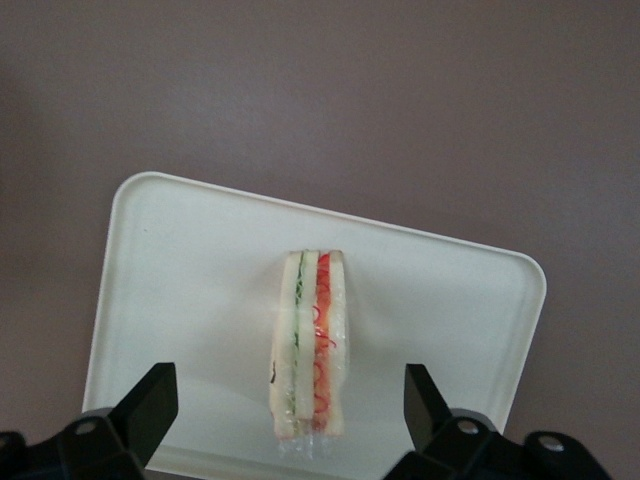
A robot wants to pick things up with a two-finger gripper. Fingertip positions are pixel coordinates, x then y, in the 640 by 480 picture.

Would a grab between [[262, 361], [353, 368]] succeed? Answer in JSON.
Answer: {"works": true}

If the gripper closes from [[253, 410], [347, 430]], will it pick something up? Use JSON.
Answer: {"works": false, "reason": "off_balance"}

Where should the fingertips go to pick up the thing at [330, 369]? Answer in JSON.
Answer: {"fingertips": [[260, 338], [357, 340]]}

